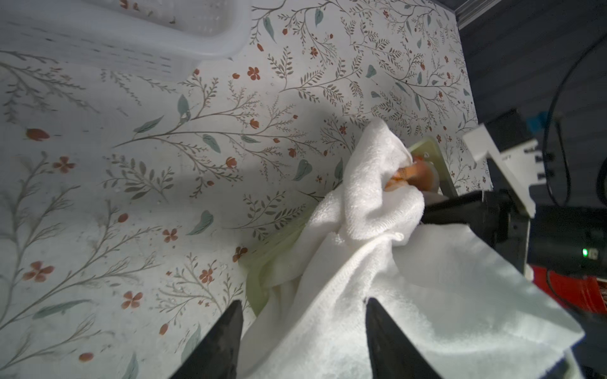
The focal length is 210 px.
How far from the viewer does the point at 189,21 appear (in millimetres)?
230

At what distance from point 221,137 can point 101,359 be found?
200 mm

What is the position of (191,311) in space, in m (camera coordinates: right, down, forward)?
(-0.104, 0.106, 0.198)

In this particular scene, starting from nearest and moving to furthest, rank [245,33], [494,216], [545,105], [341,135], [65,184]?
[245,33]
[65,184]
[494,216]
[341,135]
[545,105]

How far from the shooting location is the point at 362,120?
13.49 inches

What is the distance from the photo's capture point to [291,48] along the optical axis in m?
0.293

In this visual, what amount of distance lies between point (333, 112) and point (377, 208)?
20.2 cm

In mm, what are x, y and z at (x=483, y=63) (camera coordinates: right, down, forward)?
(513, -337, 606)

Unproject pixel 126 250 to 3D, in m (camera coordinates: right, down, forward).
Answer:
(-0.150, 0.049, 0.180)

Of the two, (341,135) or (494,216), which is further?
(341,135)

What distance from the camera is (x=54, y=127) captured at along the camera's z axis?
0.553ft

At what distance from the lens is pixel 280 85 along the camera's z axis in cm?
27.6

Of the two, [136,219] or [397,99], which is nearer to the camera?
[136,219]

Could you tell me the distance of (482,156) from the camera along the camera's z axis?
0.681 feet

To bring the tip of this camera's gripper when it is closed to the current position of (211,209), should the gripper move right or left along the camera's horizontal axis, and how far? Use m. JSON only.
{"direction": "left", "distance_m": 0.093}

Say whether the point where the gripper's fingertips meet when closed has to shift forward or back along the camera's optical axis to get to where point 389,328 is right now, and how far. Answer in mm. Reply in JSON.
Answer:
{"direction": "back", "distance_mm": 19}

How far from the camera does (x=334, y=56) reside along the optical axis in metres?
0.331

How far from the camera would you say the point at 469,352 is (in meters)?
0.133

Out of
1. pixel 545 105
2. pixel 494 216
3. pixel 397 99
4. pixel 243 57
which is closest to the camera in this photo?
pixel 494 216

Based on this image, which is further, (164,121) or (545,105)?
(545,105)

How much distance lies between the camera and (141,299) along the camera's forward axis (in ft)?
0.594

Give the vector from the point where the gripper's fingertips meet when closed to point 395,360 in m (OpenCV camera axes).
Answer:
(0.029, -0.002, -0.029)

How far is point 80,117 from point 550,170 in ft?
1.366

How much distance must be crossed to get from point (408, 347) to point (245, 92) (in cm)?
26.1

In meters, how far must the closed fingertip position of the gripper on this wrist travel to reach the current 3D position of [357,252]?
0.056

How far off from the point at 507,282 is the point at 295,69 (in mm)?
298

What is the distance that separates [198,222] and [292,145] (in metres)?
0.138
